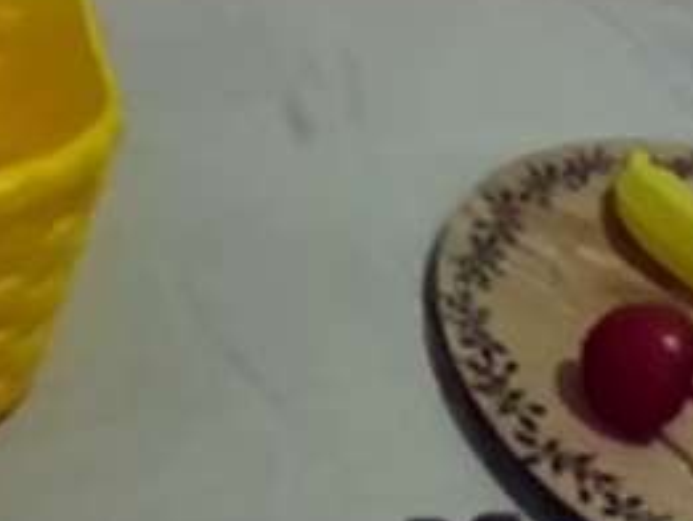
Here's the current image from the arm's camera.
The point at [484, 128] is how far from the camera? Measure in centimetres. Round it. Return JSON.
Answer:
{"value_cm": 57}
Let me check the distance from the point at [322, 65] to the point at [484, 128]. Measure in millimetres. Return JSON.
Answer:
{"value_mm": 104}
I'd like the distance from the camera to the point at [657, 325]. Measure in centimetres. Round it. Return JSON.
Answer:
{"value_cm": 38}
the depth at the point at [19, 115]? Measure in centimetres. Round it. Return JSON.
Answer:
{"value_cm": 45}
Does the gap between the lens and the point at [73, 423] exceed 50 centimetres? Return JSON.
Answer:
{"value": false}
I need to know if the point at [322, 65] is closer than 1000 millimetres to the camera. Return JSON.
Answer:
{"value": true}
